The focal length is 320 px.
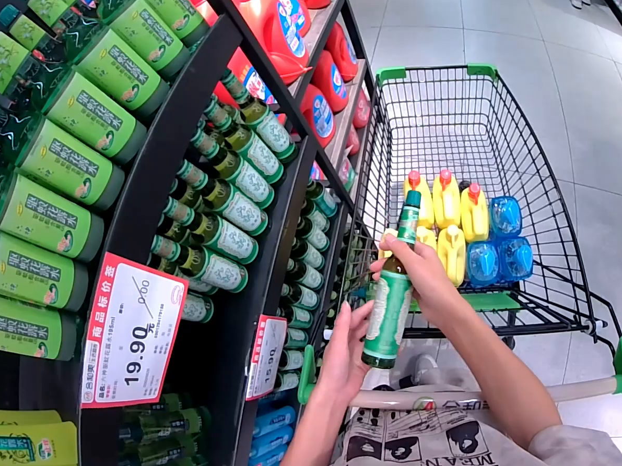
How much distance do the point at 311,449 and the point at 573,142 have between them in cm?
191.4

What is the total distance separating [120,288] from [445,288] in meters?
0.339

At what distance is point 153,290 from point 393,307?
0.284 m

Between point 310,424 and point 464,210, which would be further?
point 464,210

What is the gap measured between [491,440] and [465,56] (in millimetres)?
2290

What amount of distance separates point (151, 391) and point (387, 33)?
2.553 metres

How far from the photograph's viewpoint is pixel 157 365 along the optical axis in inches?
11.11

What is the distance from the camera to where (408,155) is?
1.035 m

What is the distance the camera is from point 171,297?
30.0cm

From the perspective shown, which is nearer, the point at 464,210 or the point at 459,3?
the point at 464,210

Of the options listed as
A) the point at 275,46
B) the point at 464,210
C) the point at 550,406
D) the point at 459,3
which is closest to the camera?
the point at 550,406

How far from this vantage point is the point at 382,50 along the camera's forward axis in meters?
1.995

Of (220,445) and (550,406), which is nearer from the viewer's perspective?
(550,406)

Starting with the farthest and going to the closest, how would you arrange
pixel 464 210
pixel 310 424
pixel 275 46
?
1. pixel 464 210
2. pixel 275 46
3. pixel 310 424

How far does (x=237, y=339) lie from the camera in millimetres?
503

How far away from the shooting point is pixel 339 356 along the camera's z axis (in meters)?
0.380

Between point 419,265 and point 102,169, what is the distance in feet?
1.184

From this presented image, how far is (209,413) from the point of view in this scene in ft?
1.595

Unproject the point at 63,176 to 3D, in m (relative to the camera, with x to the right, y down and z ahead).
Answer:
(-0.219, -0.055, 0.218)

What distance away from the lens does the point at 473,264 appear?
69.9cm

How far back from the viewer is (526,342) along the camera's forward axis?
1.069 m

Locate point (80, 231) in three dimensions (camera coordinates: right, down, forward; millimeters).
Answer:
(-208, -6, 235)

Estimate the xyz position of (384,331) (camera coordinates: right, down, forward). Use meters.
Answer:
(0.095, 0.127, 0.394)
